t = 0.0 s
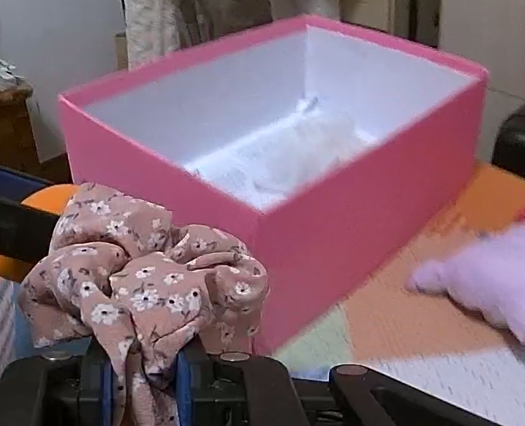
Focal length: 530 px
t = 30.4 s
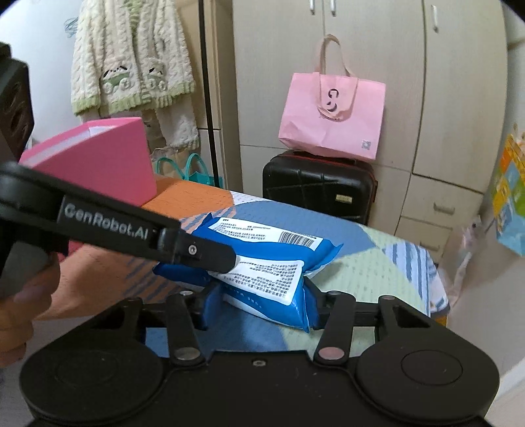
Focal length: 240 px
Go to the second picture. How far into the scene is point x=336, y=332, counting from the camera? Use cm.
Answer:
Roughly 6.6 cm.
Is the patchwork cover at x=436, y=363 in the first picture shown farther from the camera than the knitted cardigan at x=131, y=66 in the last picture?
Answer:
No.
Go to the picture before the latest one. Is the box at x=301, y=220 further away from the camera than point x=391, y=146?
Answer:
No.
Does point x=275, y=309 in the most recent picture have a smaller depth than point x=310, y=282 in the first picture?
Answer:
Yes.
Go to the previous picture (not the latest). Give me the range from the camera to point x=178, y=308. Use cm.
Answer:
Roughly 12.1 cm.
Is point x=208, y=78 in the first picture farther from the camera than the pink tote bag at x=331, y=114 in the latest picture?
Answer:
No.
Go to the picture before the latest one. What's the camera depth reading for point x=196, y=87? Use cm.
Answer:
Roughly 45.4 cm.
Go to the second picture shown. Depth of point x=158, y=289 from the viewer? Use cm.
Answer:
Roughly 18.1 cm.
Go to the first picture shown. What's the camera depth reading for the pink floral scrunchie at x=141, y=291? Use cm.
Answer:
Roughly 12.3 cm.
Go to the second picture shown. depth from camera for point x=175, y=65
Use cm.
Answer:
Roughly 85.2 cm.
